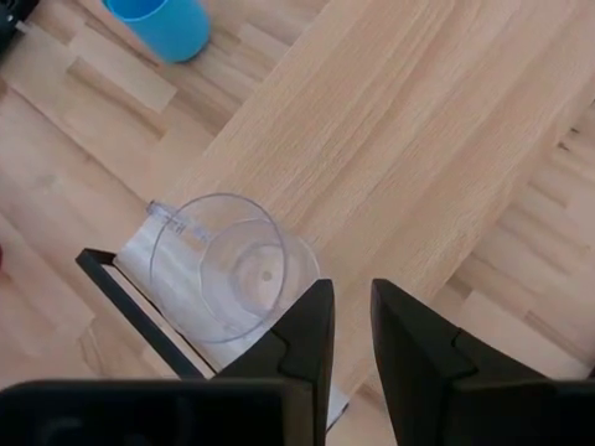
less depth (the spot at (132, 98) vs the spot at (398, 192))	The spot at (398, 192)
3D distance between the spot at (132, 98) and the spot at (148, 312)	36.7 cm
distance the spot at (404, 27) to the spot at (329, 155)	10.9 cm
the spot at (329, 155) distance to camera	28.3 cm
depth of the spot at (511, 107)	25.4 cm
dist the spot at (511, 107) to the spot at (342, 330)	18.2 cm
